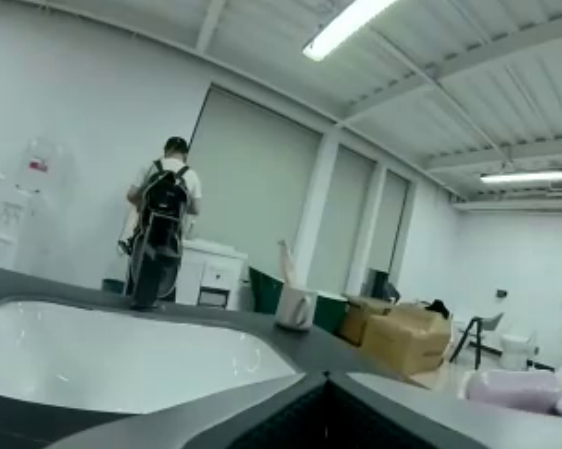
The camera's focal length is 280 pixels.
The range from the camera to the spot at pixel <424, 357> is 241.4 centimetres.
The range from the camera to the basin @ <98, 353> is 33.5 centimetres.
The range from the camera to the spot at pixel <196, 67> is 296.7 centimetres.
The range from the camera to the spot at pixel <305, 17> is 219.8 centimetres.
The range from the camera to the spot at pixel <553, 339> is 271.9 centimetres.
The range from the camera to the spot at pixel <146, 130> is 280.2 centimetres.
